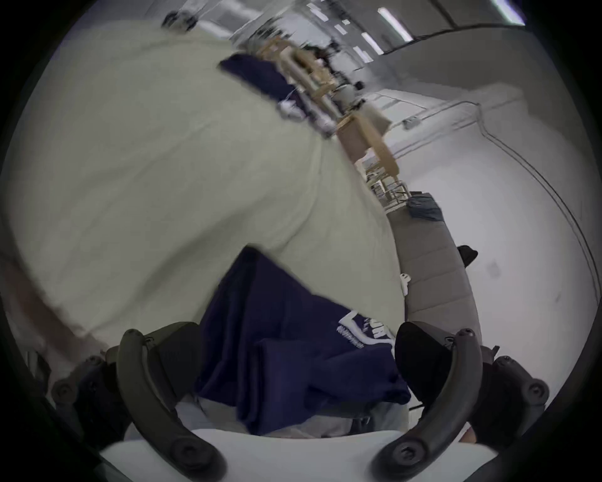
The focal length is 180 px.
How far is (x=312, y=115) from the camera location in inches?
26.06

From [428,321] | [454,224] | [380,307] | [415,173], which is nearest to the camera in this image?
[380,307]

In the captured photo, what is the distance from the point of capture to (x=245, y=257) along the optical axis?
0.635 ft

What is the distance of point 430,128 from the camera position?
8.206ft

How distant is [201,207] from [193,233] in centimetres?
3.3

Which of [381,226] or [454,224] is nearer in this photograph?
[381,226]

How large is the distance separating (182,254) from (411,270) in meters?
1.07

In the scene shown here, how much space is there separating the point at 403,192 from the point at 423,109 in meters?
2.92

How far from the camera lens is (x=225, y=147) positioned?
0.736 feet

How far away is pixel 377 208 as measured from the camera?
101.3cm

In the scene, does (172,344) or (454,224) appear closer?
(172,344)

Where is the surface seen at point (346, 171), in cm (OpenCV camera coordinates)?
(19.0, -29.4, 69.7)

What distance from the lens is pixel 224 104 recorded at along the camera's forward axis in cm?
24.7

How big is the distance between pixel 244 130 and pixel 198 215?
0.20 m

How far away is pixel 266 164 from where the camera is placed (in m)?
0.29

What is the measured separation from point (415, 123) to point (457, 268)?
149.30 inches

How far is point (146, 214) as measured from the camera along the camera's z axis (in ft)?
0.40

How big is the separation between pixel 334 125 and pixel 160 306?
2.859ft

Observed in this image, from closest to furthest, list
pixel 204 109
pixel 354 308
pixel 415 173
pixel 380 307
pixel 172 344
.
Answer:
pixel 172 344 < pixel 204 109 < pixel 354 308 < pixel 380 307 < pixel 415 173

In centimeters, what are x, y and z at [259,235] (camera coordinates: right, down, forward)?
(-5.4, -0.9, 22.7)

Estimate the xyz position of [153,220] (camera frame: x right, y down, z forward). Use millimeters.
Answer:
(-135, -20, 127)

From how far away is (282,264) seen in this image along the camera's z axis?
246 millimetres

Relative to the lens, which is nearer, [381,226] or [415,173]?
[381,226]
